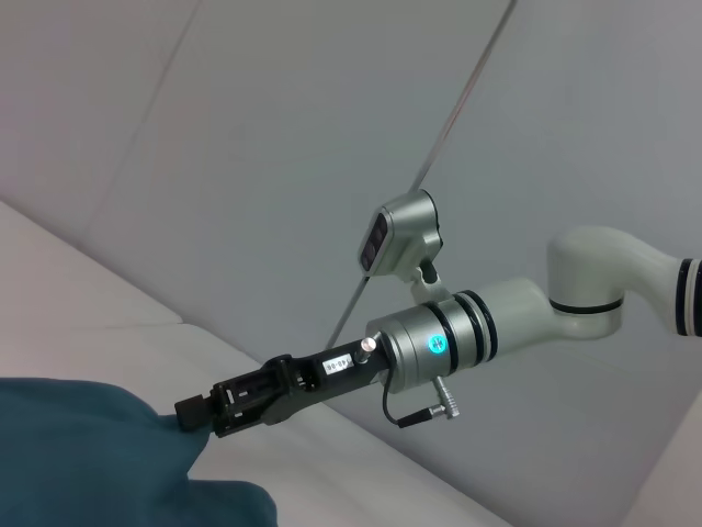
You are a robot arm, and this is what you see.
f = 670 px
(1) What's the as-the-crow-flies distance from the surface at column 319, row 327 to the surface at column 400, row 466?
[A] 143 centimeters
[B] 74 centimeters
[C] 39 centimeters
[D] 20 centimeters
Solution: [D]
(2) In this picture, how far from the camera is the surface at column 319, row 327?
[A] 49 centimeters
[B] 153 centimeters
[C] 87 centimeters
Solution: [C]
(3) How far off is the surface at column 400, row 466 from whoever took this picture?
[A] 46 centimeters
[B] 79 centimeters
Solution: [B]
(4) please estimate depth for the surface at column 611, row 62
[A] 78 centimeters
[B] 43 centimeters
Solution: [A]
